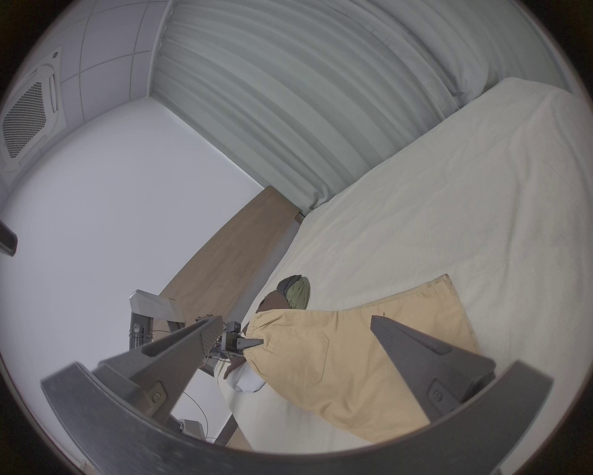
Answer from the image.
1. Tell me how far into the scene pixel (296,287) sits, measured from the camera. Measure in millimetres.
614
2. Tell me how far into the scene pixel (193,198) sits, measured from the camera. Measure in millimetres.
1109
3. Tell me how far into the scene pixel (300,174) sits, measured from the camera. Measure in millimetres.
1312
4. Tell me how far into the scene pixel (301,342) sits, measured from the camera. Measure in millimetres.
314
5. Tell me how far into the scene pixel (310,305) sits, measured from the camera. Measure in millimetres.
524
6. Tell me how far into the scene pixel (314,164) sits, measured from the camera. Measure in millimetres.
1208
